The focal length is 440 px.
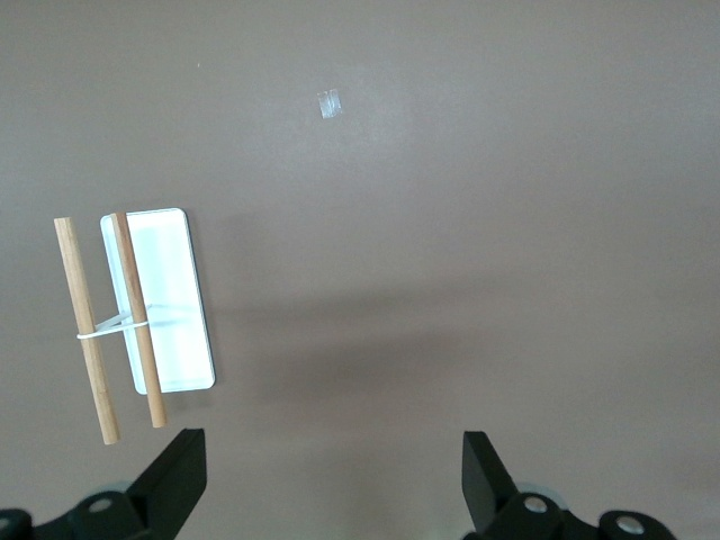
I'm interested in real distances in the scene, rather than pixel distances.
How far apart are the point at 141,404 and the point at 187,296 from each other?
17.1 cm

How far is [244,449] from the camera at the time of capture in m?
0.61

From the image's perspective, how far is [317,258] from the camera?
0.56 m

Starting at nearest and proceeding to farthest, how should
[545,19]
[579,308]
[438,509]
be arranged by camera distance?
[545,19] → [579,308] → [438,509]

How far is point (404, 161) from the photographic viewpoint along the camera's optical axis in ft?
1.78

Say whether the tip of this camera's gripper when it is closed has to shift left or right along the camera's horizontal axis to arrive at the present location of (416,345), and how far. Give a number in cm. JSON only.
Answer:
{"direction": "right", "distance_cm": 8.1}

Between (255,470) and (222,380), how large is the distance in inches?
5.58

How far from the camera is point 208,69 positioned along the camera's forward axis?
20.57 inches

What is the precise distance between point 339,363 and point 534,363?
0.867ft

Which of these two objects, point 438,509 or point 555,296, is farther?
point 438,509

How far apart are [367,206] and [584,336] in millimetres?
338

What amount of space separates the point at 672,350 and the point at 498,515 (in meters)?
0.61

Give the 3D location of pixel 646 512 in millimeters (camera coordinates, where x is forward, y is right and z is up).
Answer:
(625, 409, -344)

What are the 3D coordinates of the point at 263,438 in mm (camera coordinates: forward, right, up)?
(607, -139, -228)

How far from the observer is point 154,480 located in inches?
4.56

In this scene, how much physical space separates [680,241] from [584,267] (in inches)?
4.97

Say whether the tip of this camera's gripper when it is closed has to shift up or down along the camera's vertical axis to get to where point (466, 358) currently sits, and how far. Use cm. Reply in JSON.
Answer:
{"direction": "down", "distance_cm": 5.0}

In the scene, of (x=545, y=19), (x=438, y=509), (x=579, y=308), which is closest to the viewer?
(x=545, y=19)

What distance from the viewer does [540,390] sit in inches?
23.38

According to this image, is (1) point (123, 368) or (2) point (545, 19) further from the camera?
(1) point (123, 368)

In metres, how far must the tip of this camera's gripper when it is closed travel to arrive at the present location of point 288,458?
0.50

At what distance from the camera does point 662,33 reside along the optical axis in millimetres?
515

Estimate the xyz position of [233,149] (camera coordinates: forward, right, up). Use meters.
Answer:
(0.539, -0.161, 0.156)

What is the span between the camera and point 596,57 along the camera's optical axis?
520mm

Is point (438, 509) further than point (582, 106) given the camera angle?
Yes

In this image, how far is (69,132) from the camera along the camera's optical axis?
0.54 metres

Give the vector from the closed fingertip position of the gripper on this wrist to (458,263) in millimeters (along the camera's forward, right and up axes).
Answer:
(399, 133, 77)
